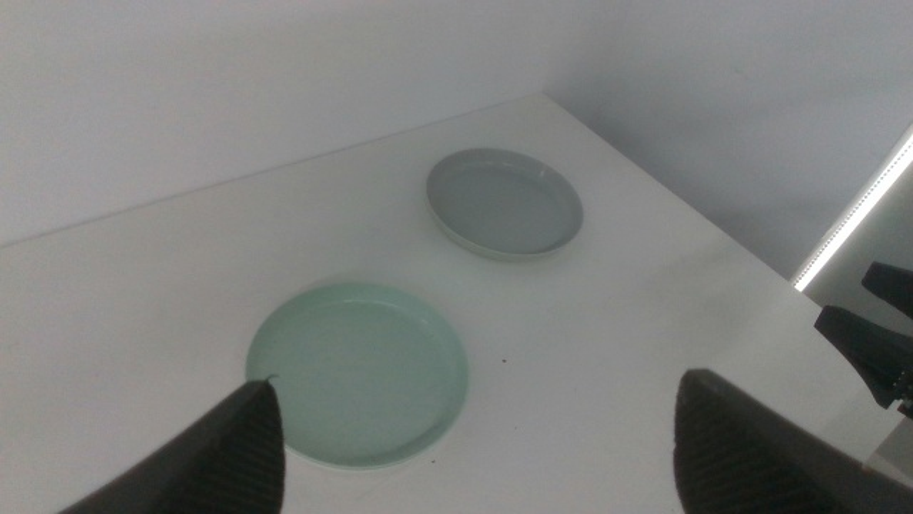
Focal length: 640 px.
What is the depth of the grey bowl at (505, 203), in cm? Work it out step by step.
Actual size ≈ 17.9 cm
Opposite edges: (427, 179), (578, 230)
Size in the image = √((578 − 427)² + (230 − 179)²) = 159 px
Distance from the camera = focal length × actual size ÷ size in the image = 640 × 17.9 ÷ 159 = 72.1 cm
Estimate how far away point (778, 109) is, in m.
0.805
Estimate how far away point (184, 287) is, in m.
0.597
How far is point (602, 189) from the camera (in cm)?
79.3
